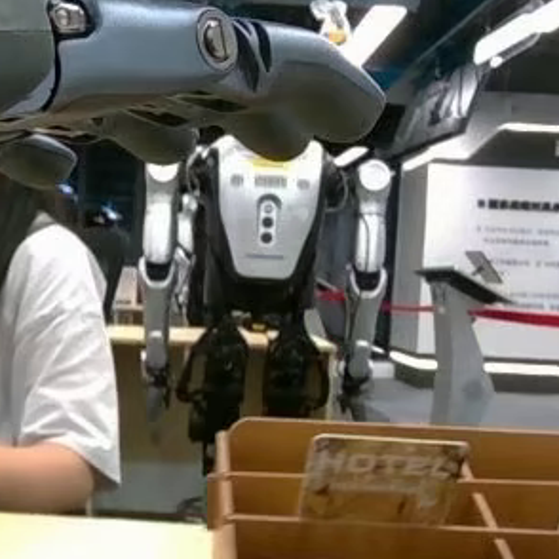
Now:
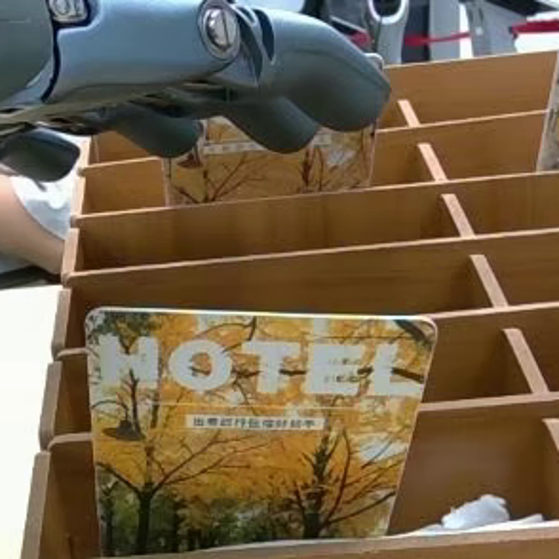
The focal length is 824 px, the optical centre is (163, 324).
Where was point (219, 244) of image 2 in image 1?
[332, 551]
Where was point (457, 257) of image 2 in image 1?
out of view
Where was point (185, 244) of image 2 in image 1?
[307, 548]
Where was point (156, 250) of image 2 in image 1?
[286, 549]
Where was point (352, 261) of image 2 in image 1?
out of view
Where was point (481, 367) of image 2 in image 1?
out of view
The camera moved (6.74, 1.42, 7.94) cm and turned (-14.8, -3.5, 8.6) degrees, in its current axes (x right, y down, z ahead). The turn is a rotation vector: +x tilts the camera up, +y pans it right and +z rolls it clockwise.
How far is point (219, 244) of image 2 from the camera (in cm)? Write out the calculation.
Same point in image 1: (332, 551)
Lens distortion: small
With the camera's turn undone = (332, 551) rotated by (14.8, 3.5, -8.6) degrees = (395, 304)
Parallax in x = 395 - 219 = 176 px
Pixels from centre = 395 - 163 = 232 px
Depth = (focal length * move right - pixels from centre * move ahead) / parallax = (824 * 6.74 - 232 * 7.94) / 176 = (5553.76 - 1842.08) / 176 = 3711.68 / 176 = 21.1 cm
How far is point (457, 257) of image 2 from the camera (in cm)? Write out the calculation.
Same point in image 1: out of view, so can't triangulate
Estimated depth: about 18.8 cm
